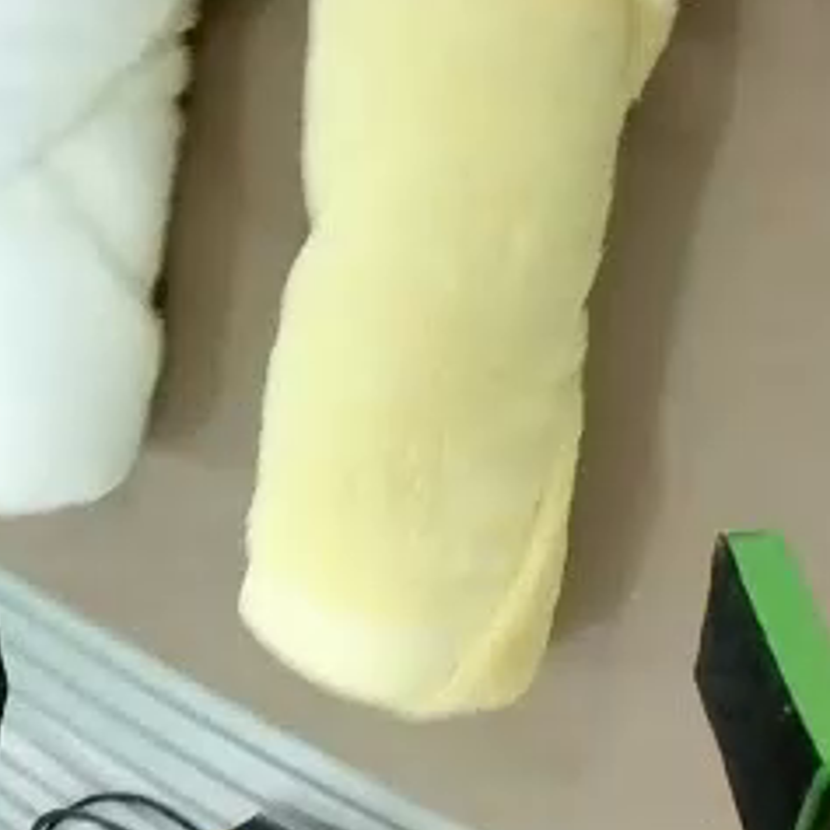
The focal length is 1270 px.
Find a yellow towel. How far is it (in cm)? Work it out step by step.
Position in the image: (453, 253)
Edges: (307, 235), (600, 268)
Span in pixels = √((600 - 307)² + (268 - 235)²) = 295 px
Real span ≈ 6.6 cm
Depth = focal length × real span / span in pixels = 1270 × 6.6 / 295 = 28.4 cm
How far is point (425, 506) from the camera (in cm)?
28.2
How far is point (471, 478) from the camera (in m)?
0.28
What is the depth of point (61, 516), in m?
0.46
